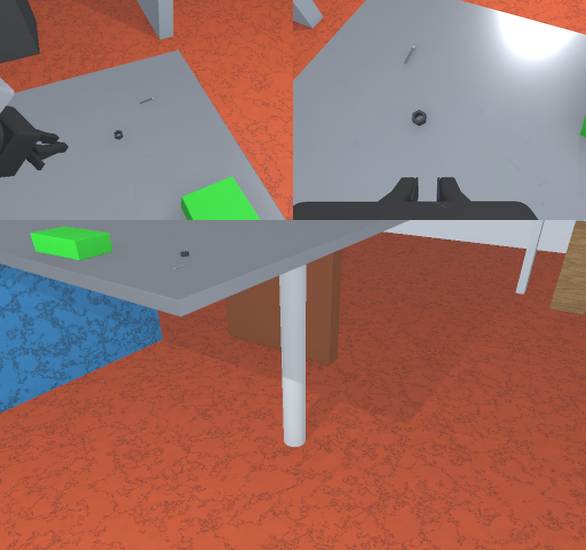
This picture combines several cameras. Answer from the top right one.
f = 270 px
Lining my fingers up with the bolt takes a sideways move of 36 millimetres left.
Relative to the gripper's fingertips, the nut is positioned 22 millimetres left, 16 millimetres up and 192 millimetres forward.
Looking down the gripper's axis, the fingertips are behind the bolt by 247 millimetres.
The gripper, to aim squarely at the bolt, must move in the image up.
